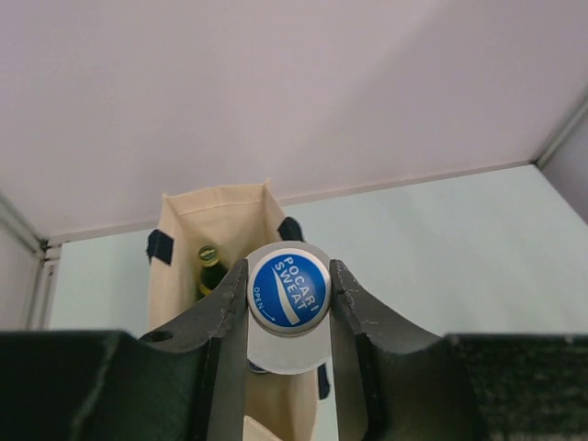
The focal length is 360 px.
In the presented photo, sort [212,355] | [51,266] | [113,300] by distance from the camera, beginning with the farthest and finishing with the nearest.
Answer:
1. [51,266]
2. [113,300]
3. [212,355]

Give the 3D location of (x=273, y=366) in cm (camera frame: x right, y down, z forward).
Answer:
(-1.0, 6.0, 15.0)

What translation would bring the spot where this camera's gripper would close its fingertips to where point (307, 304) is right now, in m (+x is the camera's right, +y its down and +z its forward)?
(0.005, 0.009, -0.031)

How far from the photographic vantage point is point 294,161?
0.725 m

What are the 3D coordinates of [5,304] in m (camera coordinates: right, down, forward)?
(-0.508, 0.142, 0.620)

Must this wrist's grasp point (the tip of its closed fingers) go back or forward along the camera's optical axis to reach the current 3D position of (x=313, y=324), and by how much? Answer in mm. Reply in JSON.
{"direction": "back", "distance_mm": 32}

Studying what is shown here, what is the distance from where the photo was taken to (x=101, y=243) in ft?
2.337

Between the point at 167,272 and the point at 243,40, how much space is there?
0.339 meters

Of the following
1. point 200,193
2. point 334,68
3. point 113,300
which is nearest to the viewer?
point 200,193

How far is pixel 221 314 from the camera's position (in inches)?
3.52

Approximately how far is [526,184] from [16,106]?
101.6 centimetres

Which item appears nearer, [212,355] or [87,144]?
[212,355]

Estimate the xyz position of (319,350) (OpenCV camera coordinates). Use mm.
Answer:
(9, 53, 151)

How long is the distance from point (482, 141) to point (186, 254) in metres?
0.697

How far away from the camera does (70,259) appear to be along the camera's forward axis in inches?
27.11

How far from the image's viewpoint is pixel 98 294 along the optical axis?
649mm

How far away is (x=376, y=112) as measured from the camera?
673 mm

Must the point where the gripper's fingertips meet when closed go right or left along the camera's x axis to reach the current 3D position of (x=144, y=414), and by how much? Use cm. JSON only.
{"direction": "left", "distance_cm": 1.9}

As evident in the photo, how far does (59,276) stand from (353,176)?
623 mm

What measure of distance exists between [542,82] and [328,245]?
541 millimetres

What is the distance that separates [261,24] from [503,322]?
640 mm

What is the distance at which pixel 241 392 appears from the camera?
10.7 cm

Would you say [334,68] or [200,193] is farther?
[334,68]

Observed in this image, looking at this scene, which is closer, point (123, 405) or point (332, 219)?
point (123, 405)

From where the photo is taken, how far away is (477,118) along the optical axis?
75.2 cm

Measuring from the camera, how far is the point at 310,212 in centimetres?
77.7

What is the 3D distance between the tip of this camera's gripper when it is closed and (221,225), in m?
0.378
